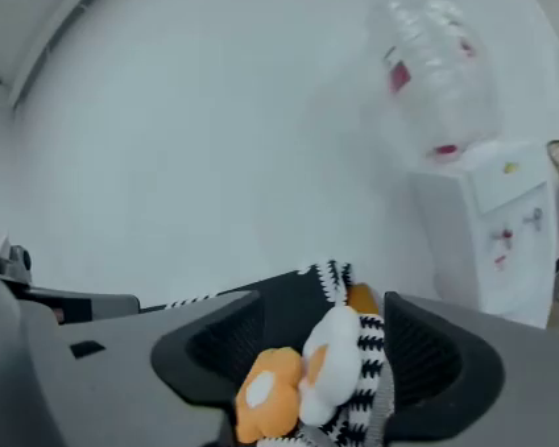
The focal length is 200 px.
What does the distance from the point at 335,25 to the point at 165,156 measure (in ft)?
2.671

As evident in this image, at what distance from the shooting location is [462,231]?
1.138 feet

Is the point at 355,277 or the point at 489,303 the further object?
the point at 355,277

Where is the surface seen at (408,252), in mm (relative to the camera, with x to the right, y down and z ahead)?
(454, 118, 627)

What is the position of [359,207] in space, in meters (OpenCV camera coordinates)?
(0.264, -0.049, 0.628)

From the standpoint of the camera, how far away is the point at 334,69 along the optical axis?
528 mm

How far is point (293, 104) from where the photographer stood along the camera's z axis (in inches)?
23.25

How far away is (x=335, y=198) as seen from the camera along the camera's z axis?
2.093 ft

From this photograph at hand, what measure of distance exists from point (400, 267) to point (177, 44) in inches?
50.07

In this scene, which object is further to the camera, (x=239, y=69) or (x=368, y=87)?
(x=239, y=69)

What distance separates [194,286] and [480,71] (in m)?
1.208

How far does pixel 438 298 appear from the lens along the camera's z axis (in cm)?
64.5

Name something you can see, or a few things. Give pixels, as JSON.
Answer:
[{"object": "orange pillow", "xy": [265, 393]}]

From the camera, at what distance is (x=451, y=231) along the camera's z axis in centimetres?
40.1

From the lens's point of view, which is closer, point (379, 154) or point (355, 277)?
point (379, 154)

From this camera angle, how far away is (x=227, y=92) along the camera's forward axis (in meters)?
0.629

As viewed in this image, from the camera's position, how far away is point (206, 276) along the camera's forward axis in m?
0.833

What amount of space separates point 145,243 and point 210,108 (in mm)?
655
